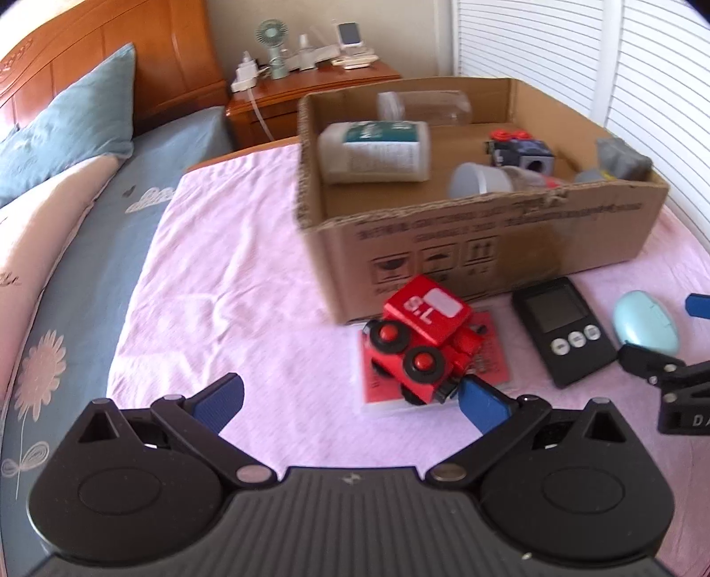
Query: What's the distance from my viewpoint to the spot at pixel <585, 304>, in cm? Round it.
Result: 18 centimeters.
Query: What's the distance from my viewpoint to the spot at pixel <245, 416>, in cm? Round it.
Result: 17 centimeters.
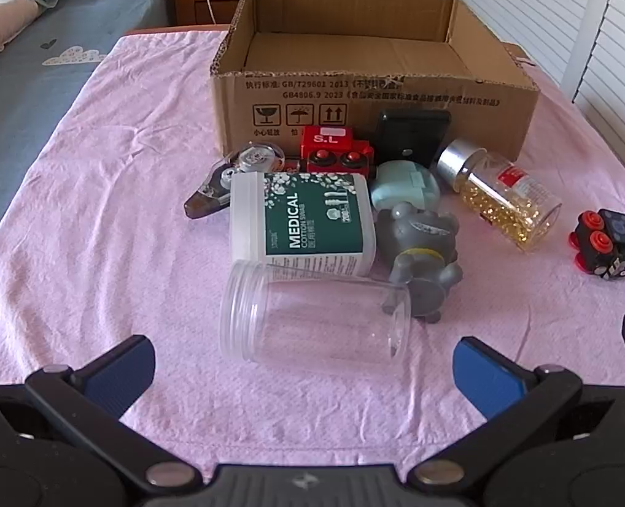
Query: What's the distance from my viewpoint to the spot at pixel <529, 268>, in cm? Round it.
Result: 30 centimeters.
Query: What's the distance from my viewpoint to the spot at pixel <283, 41>, in cm? Round it.
Result: 48 centimeters.
